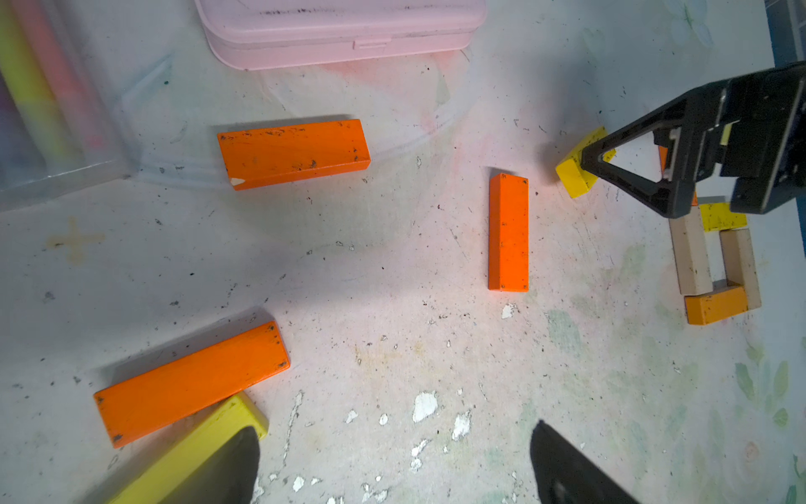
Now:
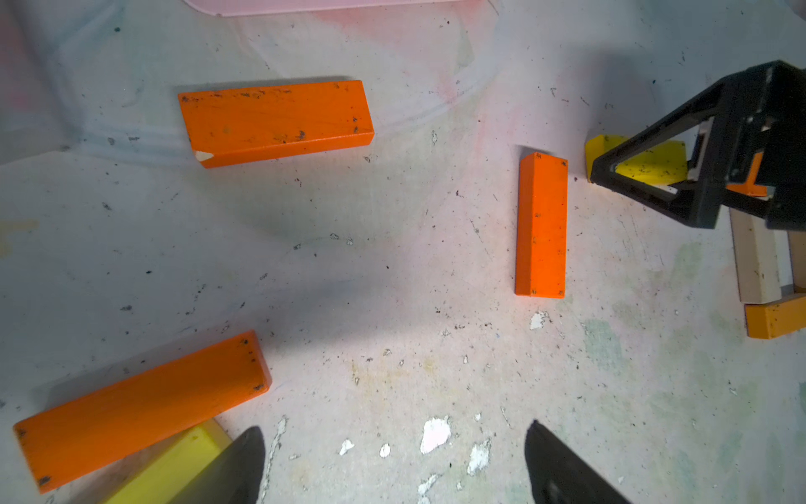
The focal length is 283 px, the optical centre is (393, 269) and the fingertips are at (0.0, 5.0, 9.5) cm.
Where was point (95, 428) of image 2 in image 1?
[155, 397]
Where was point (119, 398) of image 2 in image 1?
[172, 373]
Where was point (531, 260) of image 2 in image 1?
[500, 261]
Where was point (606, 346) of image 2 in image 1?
[566, 332]
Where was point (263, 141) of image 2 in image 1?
[284, 169]
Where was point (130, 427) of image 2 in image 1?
[182, 396]
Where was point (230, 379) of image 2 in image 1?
[260, 357]
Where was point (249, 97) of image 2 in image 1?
[272, 135]
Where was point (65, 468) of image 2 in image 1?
[133, 428]
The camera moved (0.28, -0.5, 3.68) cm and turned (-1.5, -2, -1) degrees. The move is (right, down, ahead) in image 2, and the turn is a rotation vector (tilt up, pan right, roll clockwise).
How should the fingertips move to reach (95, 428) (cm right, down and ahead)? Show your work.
Match in image 1: (155, 397)
Lens distortion: small
With the camera's turn undone = (155, 397) rotated by (1.5, 2, 1) degrees = (172, 381)
Shift in x = 172 - 95 = 77 px
Pixels from centre = 172 - 393 = -221 px
Depth = (focal length * move right - pixels from centre * move ahead) / shift = (283 * 0.28 - (-221) * 3.68) / 77 = (79.24 - (-813.28)) / 77 = 892.52 / 77 = 11.6 cm
Right of the camera ~ -12.3 cm
Down from the camera ~ 6.1 cm
From the fingertips = (right, down, depth) - fingertips = (-12.3, 6.1, 11.6) - (0.0, 5.0, 9.5) = (-12.3, 1.1, 2.1) cm
If I closed now, would that point be between the fingertips? no
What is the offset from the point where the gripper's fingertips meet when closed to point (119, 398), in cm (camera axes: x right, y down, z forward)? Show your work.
Match in image 1: (172, 373)
Lens distortion: small
With the camera's turn undone = (172, 373) rotated by (1.5, 2, 1) degrees = (188, 358)
Shift in x = 188 - 119 = 69 px
Pixels from centre = 188 - 393 = -205 px
Depth = (focal length * move right - pixels from centre * move ahead) / shift = (283 * 0.28 - (-205) * 3.68) / 69 = (79.24 - (-754.4)) / 69 = 833.64 / 69 = 12.1 cm
Right of the camera ~ -11.8 cm
Down from the camera ~ 5.1 cm
From the fingertips = (right, down, depth) - fingertips = (-11.8, 5.1, 12.1) - (0.0, 5.0, 9.5) = (-11.8, 0.1, 2.6) cm
If I closed now, would that point be between the fingertips? no
